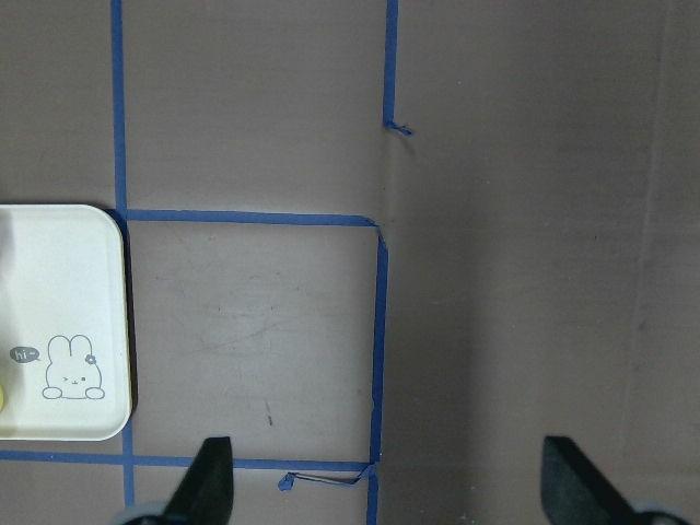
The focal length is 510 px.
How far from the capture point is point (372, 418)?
1.599 ft

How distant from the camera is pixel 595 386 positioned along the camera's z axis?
1.584ft

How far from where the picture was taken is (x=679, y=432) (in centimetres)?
48.9

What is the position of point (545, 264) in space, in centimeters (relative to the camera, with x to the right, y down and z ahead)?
(17.7, -0.1, 46.7)

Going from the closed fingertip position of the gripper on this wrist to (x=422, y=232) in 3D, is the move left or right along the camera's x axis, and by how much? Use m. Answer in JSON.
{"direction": "right", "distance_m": 0.052}

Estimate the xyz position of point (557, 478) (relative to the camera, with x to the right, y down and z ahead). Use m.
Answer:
(0.054, 0.057, 0.135)

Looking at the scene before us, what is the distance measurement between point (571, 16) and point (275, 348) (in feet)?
1.302

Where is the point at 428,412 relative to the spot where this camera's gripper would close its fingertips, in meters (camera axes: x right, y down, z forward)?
(0.060, 0.085, 0.326)

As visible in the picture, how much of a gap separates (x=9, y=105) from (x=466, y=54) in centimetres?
40.8

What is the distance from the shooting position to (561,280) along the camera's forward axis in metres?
0.469

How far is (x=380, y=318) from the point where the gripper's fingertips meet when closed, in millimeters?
315

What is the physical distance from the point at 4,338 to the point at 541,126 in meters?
0.534

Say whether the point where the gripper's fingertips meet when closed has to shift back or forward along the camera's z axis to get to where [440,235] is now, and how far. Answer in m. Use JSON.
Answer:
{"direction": "forward", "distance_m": 0.304}

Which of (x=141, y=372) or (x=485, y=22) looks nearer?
(x=485, y=22)

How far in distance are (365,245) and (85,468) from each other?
351 mm

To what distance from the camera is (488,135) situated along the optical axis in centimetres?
45.2

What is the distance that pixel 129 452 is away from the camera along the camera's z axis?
493mm

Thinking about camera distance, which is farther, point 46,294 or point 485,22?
point 46,294

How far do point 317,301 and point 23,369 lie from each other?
11.35 inches

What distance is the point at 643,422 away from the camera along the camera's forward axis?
0.488m

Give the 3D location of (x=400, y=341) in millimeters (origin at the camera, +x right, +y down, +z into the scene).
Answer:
(45, 73, 477)

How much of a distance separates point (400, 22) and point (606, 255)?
0.280 metres

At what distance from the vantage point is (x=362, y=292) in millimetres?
471

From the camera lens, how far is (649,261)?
467mm

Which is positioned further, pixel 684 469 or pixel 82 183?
pixel 684 469
